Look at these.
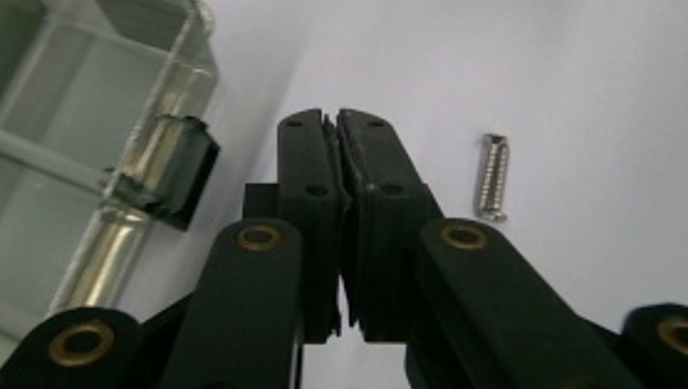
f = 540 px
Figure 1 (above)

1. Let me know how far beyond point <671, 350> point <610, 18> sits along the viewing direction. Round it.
About 5 in
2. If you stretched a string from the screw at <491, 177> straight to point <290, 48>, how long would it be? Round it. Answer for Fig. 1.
About 3 in
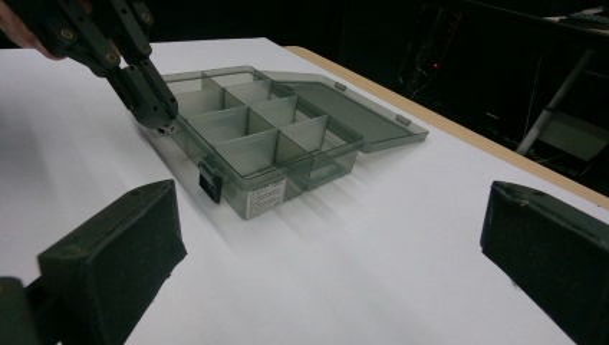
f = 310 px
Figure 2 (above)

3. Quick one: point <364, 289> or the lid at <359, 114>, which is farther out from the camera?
The lid at <359, 114>
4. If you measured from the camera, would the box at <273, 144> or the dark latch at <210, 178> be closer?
The dark latch
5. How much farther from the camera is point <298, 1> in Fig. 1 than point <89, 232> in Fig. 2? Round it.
4 in
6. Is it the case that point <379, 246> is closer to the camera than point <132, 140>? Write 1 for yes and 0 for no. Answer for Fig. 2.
1
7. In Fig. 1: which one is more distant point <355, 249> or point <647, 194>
Point <647, 194>
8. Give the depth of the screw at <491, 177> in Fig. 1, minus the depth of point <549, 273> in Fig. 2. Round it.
4 in
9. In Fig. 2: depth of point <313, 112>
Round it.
About 13 in
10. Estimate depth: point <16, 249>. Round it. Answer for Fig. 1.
About 6 in
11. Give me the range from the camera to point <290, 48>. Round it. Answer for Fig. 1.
About 7 in
